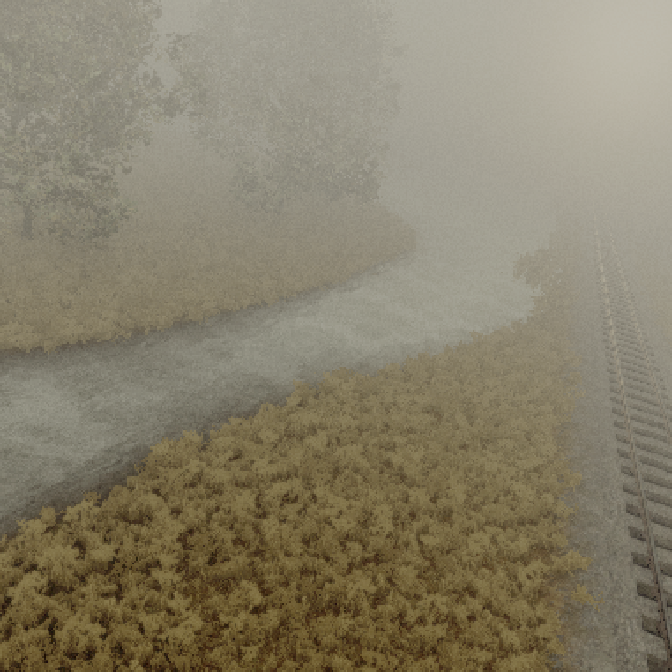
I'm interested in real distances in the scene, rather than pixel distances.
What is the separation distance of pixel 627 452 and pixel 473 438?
507 cm

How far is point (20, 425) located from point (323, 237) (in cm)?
2291

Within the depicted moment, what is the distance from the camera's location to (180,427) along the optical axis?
54.9ft

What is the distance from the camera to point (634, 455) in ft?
55.8

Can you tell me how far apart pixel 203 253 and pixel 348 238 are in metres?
10.7

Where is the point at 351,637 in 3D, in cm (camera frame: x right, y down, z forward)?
(39, 581, 1132)

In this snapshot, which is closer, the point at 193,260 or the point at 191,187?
the point at 193,260

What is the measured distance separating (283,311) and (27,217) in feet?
38.5

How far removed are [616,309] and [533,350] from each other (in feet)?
33.8

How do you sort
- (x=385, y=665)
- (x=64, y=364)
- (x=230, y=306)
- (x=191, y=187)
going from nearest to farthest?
1. (x=385, y=665)
2. (x=64, y=364)
3. (x=230, y=306)
4. (x=191, y=187)

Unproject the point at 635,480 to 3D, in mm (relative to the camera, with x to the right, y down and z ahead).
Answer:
(9006, 4330, 15991)

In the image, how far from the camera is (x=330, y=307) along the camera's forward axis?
87.6 ft

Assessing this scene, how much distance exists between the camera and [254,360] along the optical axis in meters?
21.0

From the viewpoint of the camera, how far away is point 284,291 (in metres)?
26.3

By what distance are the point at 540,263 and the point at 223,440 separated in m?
29.3

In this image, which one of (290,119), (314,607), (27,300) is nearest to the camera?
(314,607)

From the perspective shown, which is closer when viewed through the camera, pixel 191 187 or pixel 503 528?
pixel 503 528

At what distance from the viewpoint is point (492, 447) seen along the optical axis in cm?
1736

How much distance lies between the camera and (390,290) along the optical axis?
100ft

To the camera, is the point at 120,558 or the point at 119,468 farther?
the point at 119,468

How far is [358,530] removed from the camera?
13.6 metres
